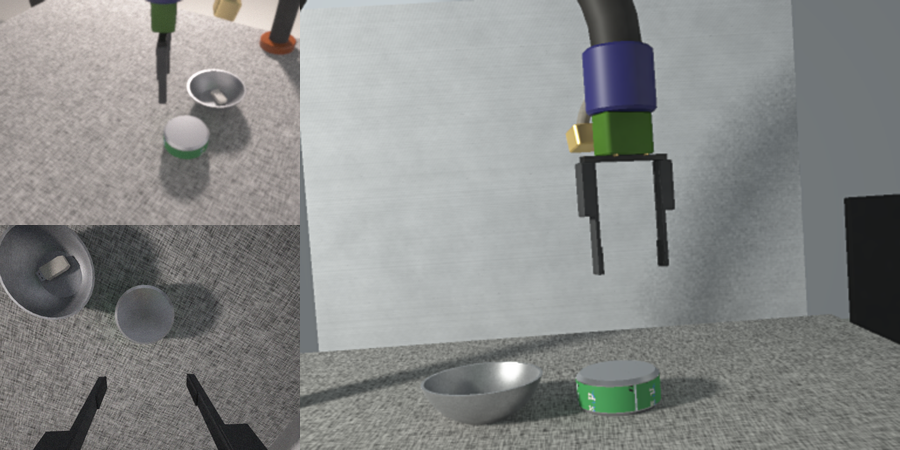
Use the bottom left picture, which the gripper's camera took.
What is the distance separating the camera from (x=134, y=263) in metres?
0.239

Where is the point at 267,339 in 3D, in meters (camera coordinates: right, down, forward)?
(0.203, 0.003, 0.278)

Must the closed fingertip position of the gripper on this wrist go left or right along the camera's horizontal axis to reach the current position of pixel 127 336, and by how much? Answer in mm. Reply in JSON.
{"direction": "left", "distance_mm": 30}

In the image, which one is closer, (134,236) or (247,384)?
(134,236)

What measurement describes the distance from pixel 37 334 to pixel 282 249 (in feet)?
1.321

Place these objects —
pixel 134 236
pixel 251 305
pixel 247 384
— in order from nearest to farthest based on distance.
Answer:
pixel 134 236 < pixel 251 305 < pixel 247 384

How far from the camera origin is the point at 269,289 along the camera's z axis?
255 mm

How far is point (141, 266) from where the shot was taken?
0.787 ft

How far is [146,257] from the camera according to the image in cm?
23.7

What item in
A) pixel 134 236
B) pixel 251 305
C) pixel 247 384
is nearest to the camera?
pixel 134 236

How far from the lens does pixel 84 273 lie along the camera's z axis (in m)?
0.233

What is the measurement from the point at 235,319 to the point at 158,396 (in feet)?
0.633

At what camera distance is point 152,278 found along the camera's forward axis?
0.245m

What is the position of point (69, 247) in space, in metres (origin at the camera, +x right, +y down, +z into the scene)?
(-0.110, -0.123, 0.220)

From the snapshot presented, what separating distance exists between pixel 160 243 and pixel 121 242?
5.6cm

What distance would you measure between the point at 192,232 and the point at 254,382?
0.280m

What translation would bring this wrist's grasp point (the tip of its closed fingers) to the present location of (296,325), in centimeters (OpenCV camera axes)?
(25.0, -5.8, 13.6)

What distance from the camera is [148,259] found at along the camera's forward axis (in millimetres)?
238

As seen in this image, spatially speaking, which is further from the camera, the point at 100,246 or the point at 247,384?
the point at 247,384

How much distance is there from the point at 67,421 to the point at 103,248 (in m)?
0.317

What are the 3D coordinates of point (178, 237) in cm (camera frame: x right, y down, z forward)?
(4.1, -14.3, 23.1)

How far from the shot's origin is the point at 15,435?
0.319 m

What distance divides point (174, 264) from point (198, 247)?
0.140 ft

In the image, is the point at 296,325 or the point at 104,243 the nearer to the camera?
the point at 104,243

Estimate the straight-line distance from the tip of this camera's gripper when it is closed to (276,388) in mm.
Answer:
302

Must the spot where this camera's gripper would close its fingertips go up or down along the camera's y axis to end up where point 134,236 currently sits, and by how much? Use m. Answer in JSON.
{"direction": "up", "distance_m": 0.181}

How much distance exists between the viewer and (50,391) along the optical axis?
0.294m
